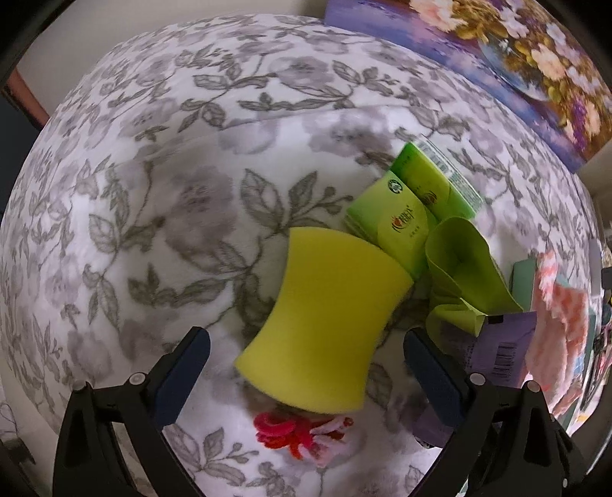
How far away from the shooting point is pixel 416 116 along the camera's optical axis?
0.17 m

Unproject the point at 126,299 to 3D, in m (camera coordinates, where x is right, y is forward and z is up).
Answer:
(-0.136, 0.140, -0.028)

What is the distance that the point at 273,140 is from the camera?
0.16 metres

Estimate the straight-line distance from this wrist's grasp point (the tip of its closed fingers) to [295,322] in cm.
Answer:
1.6

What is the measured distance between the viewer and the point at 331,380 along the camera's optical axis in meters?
0.11

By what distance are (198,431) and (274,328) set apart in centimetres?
11.1

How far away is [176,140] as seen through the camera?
16.6 centimetres

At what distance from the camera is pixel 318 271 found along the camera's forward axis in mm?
122

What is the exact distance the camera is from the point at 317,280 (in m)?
0.12

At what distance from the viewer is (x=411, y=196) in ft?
0.47

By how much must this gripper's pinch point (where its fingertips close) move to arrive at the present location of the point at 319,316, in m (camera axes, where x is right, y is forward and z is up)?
(0.007, -0.014, 0.008)

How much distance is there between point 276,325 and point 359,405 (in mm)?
67

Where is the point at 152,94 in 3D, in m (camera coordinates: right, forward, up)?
(-0.178, 0.176, 0.197)

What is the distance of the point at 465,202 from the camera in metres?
0.12

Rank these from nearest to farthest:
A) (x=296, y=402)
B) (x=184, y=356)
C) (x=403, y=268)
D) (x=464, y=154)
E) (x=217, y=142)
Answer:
(x=184, y=356) → (x=296, y=402) → (x=403, y=268) → (x=217, y=142) → (x=464, y=154)

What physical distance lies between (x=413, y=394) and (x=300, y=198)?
6.57 inches

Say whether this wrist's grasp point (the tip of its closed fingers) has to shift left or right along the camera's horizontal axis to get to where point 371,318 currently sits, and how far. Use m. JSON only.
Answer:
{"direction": "right", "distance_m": 0.035}

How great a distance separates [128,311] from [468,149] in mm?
349

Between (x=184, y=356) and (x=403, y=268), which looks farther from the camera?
(x=403, y=268)

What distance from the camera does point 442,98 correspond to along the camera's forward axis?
197 millimetres

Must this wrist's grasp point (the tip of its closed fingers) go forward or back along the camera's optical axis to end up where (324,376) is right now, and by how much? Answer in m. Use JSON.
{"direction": "back", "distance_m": 0.019}

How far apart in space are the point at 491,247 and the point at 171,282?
26.6 cm

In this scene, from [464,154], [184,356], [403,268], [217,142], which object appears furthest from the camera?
[464,154]

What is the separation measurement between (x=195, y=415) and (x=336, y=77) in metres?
0.33

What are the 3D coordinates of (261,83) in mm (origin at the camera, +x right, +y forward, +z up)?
(-43, 182, 179)

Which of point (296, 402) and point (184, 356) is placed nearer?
point (184, 356)
